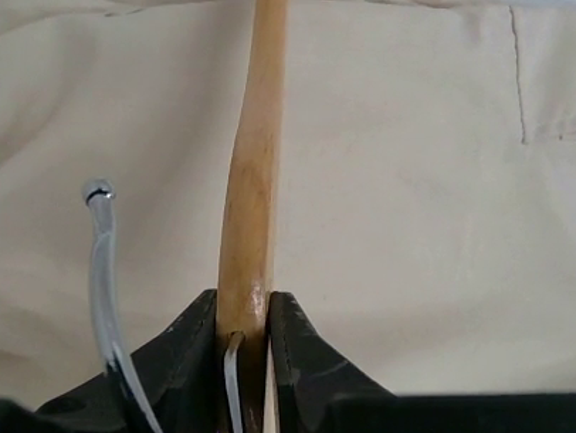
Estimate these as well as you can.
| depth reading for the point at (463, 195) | 0.27 m |
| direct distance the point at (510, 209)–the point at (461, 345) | 0.07 m |
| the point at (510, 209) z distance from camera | 0.28 m |
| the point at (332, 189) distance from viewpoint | 0.26 m |
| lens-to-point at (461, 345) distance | 0.29 m |
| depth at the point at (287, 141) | 0.25 m |
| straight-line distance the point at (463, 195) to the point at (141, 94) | 0.16 m |
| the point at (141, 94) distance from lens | 0.24 m |
